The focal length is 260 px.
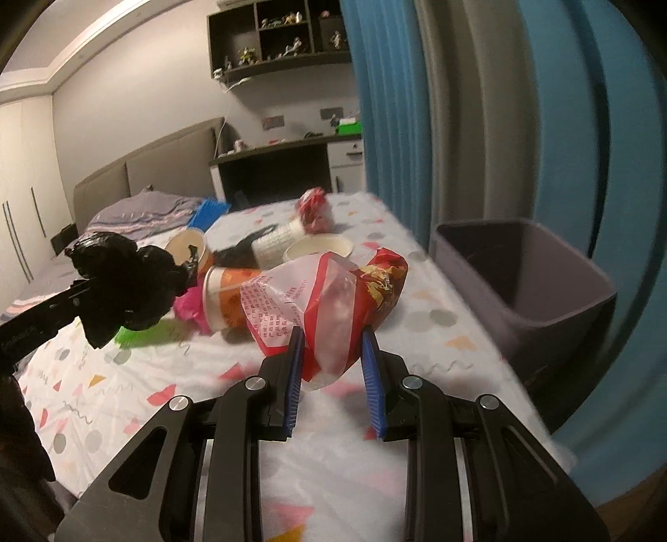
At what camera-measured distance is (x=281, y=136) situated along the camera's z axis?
174.4cm

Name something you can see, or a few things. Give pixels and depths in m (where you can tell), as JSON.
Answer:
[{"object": "grey bin", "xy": [555, 317]}, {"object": "upright paper cup", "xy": [319, 248]}, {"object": "tabletop", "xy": [438, 317], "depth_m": 0.253}, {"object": "toppled orange cup", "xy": [227, 296], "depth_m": 0.242}, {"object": "blue curtain", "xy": [564, 132]}]

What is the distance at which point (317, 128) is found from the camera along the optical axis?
68.46 inches

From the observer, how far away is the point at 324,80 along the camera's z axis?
1536 mm

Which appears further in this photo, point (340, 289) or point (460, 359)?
point (460, 359)

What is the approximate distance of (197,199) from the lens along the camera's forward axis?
1.49m

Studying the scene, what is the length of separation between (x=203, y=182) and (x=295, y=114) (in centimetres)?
84.6

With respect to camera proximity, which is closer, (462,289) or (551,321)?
(551,321)

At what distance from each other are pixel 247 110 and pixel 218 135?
31.5 cm

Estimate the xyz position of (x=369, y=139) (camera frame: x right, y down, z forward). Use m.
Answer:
(0.186, -0.669, 1.169)

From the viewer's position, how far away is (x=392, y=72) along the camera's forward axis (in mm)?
642

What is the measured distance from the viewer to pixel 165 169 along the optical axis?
1.49m

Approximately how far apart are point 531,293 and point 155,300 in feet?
1.74

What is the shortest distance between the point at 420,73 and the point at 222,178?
4.197 feet

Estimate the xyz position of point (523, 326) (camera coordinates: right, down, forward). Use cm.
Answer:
(16.4, 4.6, 17.3)

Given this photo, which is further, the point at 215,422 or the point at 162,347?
the point at 162,347

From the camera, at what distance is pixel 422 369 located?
0.658 feet

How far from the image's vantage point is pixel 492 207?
41.8 centimetres
